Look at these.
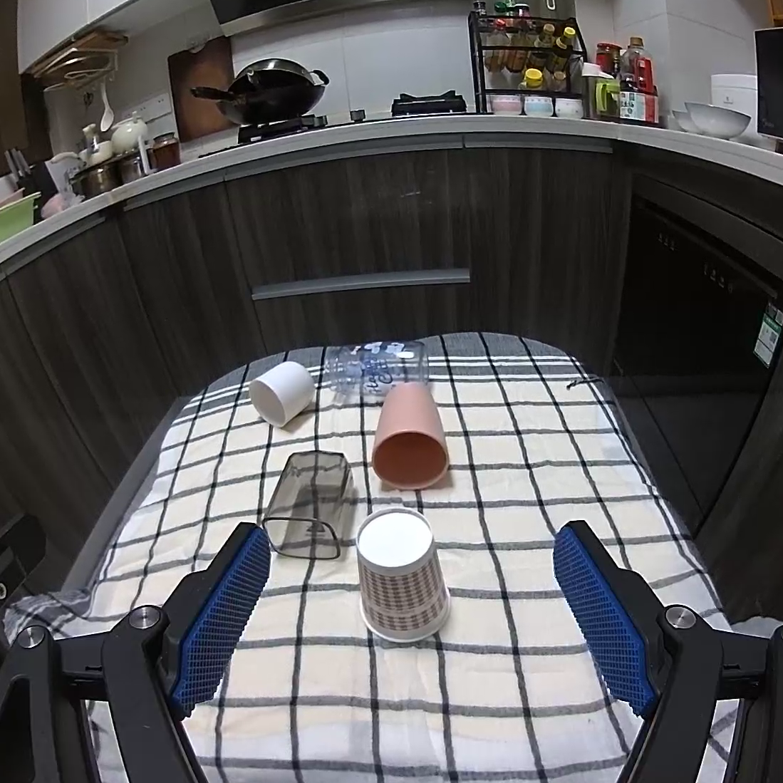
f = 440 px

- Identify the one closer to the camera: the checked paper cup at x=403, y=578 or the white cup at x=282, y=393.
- the checked paper cup
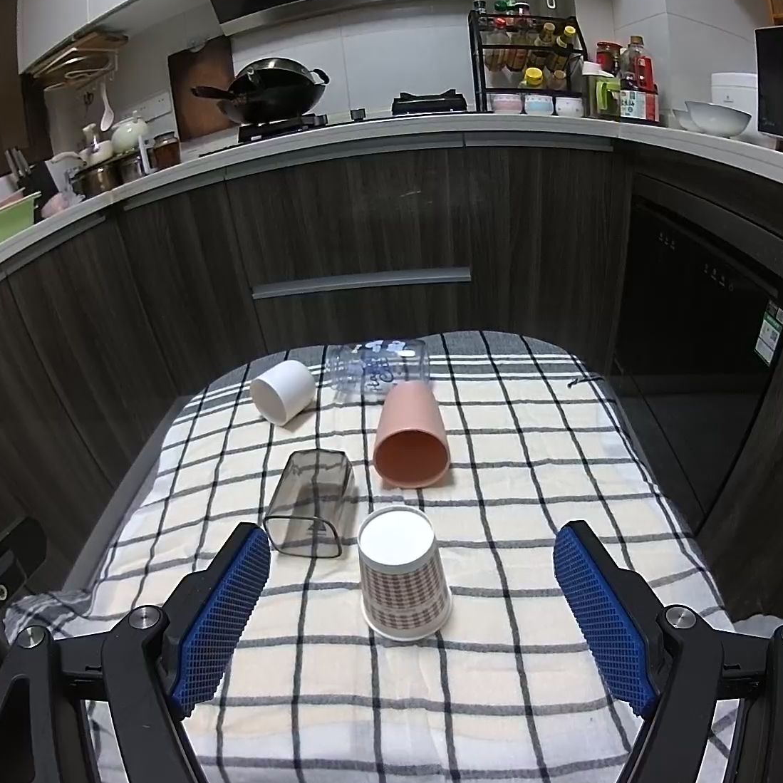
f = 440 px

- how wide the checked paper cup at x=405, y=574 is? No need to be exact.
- 2 inches
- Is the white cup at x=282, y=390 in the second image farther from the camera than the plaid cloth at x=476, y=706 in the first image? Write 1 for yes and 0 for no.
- 1
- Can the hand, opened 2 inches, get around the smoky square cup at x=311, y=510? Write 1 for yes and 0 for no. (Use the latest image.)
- 0
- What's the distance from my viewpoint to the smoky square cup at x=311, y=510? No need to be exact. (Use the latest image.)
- 17 inches
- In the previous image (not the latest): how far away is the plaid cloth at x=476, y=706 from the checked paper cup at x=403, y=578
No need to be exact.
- 5 inches
